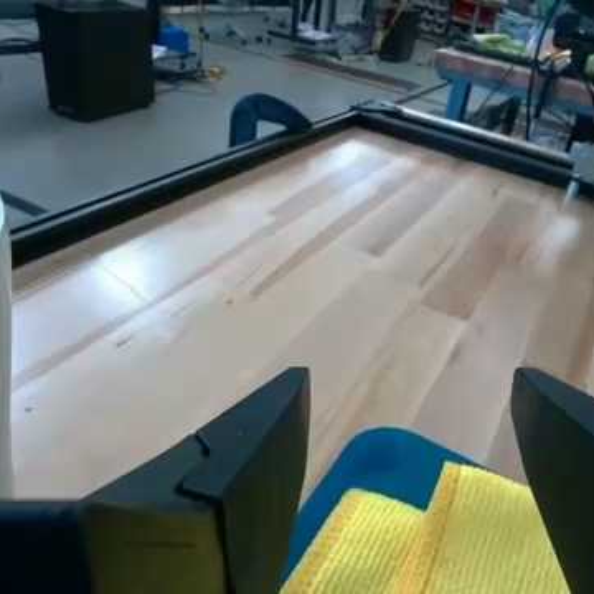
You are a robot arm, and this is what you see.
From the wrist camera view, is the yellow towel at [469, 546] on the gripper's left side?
No.

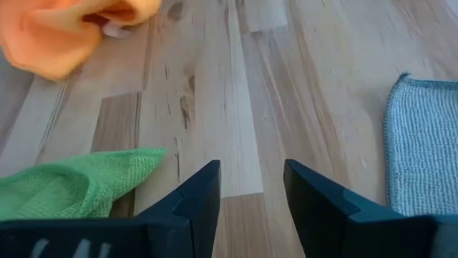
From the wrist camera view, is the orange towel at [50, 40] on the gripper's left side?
Yes.

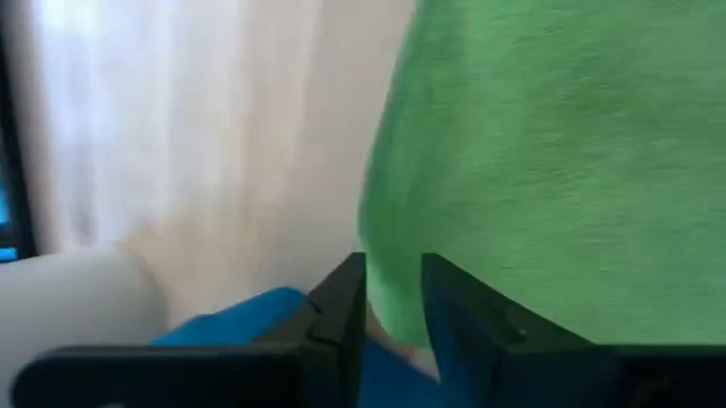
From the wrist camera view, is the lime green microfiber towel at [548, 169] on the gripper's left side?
No.

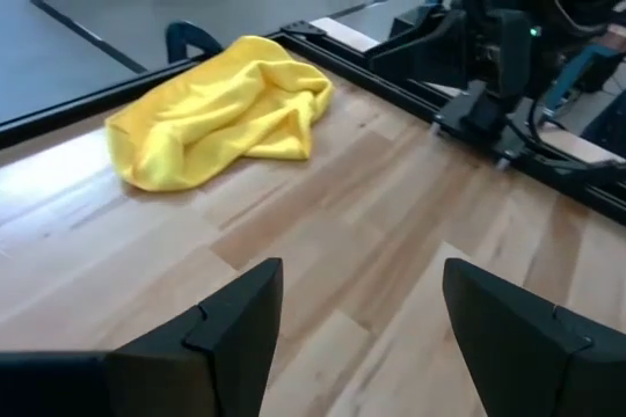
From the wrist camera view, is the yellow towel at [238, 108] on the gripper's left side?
Yes.

